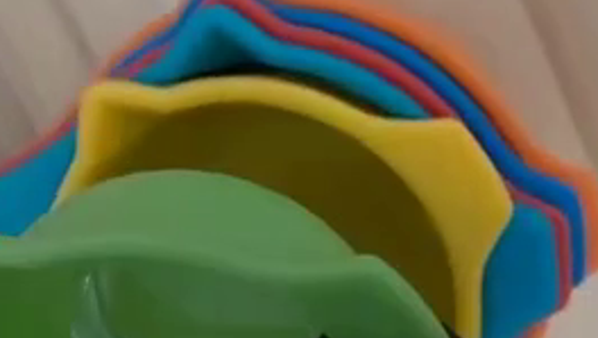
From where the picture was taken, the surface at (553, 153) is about 16 centimetres away.
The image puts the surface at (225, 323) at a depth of 10 centimetres.
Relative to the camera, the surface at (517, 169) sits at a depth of 15 centimetres.
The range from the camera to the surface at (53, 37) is 18 centimetres.
